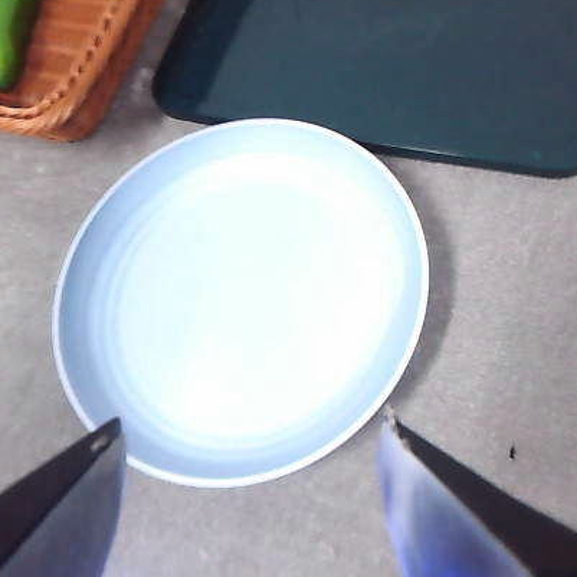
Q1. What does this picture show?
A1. A robot gripper's two fingers reach toward a round pale blue plate on a grey surface, with a dark tray and part of a woven basket nearby.

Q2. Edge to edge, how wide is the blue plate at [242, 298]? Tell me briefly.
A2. Around 0.198 m across.

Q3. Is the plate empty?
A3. Yes, the plate is empty.

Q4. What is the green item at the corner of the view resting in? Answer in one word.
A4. Basket

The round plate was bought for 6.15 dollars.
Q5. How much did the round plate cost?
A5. The round plate cost 6.15 dollars.

